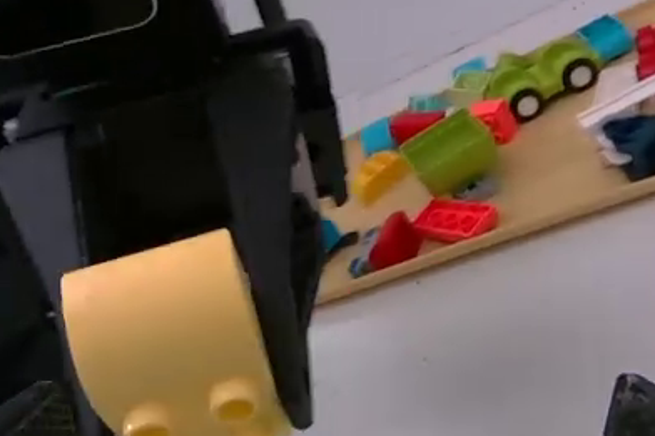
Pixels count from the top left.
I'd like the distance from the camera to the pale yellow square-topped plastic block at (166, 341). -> Approx. 4.7 inches
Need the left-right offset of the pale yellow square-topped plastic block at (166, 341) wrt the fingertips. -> Left 1.2 inches
